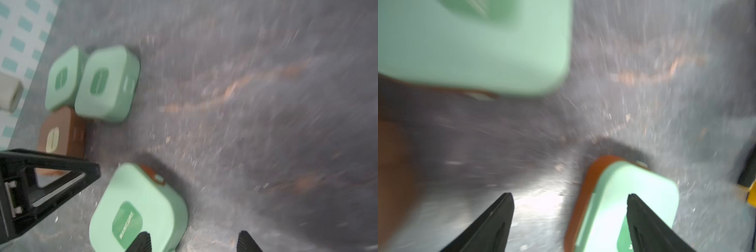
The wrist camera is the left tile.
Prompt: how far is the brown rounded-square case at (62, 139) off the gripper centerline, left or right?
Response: Left: 22 centimeters.

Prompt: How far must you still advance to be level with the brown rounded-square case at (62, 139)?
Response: About 20 centimeters.

